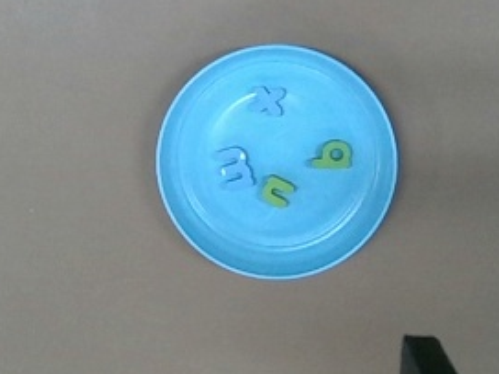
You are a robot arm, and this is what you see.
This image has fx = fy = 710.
(1) Exceeds 8cm in width: the blue plate? True or false?
Solution: true
(2) How far from the camera would you say the blue plate is?
Solution: 61.0cm
